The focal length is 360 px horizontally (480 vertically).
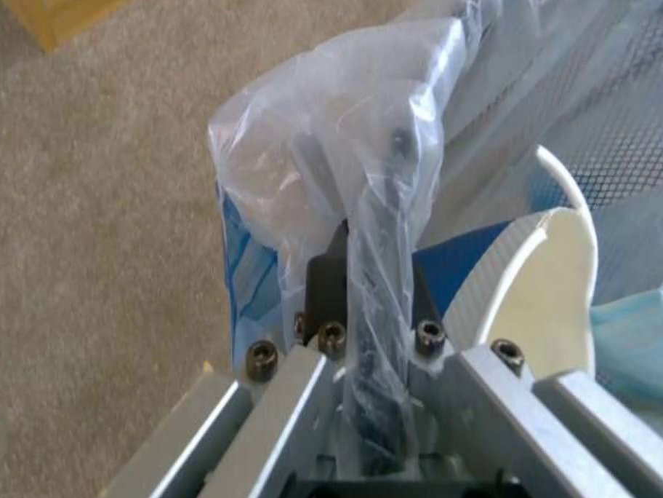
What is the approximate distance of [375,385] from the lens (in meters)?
0.098

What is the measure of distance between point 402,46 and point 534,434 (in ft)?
0.345

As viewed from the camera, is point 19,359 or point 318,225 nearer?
point 318,225

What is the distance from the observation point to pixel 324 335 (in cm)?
10.1

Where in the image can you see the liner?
(372, 207)

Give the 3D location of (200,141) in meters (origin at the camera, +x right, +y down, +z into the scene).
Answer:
(-0.183, -0.112, 0.490)

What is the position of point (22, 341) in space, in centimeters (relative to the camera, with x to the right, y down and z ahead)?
(-32.3, 7.2, 35.9)

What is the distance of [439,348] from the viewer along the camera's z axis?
0.327 ft

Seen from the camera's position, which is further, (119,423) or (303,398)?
(119,423)

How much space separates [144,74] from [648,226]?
0.555 metres

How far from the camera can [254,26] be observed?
22.96 inches

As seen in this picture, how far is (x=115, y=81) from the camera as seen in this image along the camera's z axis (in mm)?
472

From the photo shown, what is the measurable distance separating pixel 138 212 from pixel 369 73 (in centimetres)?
39.8

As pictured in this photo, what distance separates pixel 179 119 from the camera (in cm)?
49.0

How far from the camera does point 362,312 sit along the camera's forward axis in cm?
10.3

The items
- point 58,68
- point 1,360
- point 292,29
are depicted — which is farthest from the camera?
point 292,29

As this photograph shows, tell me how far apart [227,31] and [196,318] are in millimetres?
349

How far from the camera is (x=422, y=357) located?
10.0 cm
